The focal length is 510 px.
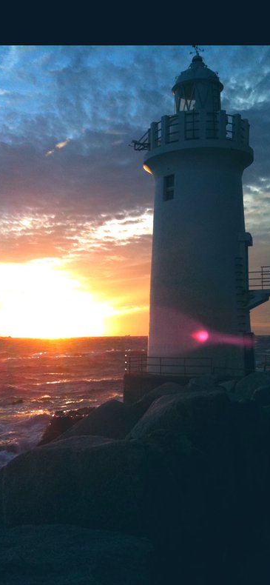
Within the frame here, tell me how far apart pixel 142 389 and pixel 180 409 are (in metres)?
9.89

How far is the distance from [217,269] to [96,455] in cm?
1198

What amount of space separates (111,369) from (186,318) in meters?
48.3

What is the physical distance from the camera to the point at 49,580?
168 inches

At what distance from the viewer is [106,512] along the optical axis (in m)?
5.71

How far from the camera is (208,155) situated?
1755 centimetres

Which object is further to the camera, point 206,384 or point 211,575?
point 206,384

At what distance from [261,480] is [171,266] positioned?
1089cm

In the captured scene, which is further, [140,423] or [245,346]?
[245,346]

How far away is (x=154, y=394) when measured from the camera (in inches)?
540

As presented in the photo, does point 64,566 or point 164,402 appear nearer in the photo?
point 64,566

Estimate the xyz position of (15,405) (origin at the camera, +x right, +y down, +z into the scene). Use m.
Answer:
(-8.71, 8.26, 36.64)

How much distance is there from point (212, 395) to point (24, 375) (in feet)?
180

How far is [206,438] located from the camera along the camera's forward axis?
7249mm

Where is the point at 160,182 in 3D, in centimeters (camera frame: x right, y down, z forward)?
(91, -389, 1843)

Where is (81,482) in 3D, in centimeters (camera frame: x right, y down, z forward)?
(-66, 232, 610)

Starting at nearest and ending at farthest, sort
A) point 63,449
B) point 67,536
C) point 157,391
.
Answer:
1. point 67,536
2. point 63,449
3. point 157,391

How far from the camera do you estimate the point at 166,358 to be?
58.2ft

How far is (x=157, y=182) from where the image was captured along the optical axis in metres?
18.6

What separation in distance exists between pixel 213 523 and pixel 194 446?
3.44ft

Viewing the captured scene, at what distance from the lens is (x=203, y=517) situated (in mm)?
6001

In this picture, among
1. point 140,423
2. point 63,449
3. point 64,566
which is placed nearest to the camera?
point 64,566

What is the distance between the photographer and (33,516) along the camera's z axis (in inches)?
243
